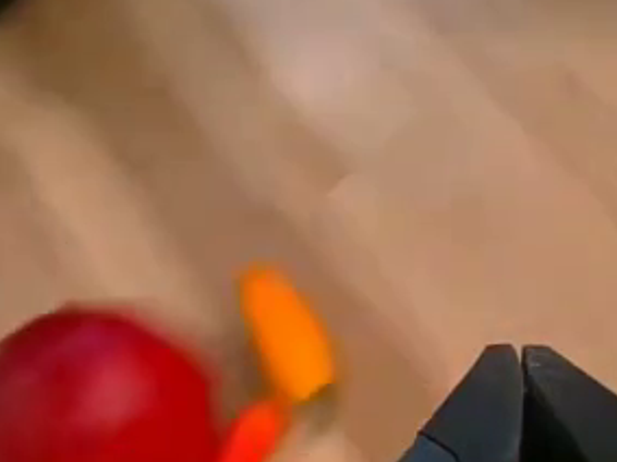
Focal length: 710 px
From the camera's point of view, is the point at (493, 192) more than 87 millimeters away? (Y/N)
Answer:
Y
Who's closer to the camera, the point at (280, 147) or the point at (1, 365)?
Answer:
The point at (1, 365) is closer.
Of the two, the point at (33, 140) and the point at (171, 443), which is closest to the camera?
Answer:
Going with the point at (171, 443).
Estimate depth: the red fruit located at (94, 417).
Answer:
It's 198 millimeters away.
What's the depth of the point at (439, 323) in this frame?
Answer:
Close to 211 millimeters.
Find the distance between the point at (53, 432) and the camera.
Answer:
Depth: 197 millimeters.
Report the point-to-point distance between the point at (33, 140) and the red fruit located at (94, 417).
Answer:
Around 150 millimeters.
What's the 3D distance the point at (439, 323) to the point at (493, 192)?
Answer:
The distance is about 44 millimeters.
